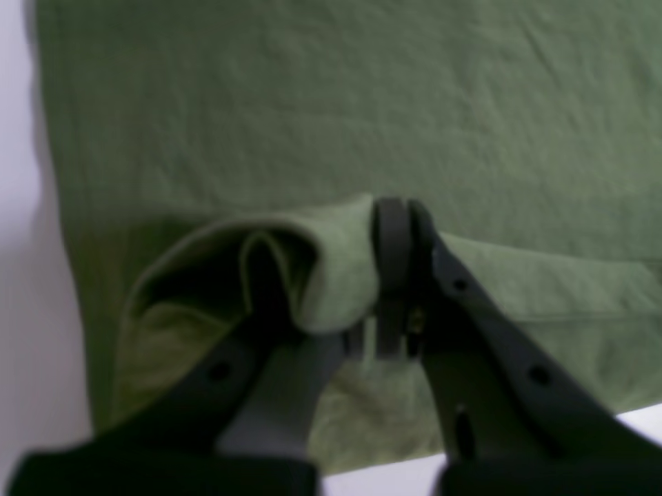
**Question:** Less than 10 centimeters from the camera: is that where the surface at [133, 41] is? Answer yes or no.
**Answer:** no

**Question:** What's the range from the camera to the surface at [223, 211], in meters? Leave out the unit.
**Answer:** 0.165

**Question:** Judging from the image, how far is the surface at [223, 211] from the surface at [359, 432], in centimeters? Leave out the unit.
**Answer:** 10.5

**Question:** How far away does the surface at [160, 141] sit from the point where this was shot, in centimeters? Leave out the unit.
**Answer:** 17.0

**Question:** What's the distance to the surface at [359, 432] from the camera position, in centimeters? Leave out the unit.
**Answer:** 14.1

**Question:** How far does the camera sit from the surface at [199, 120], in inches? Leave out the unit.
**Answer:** 6.9

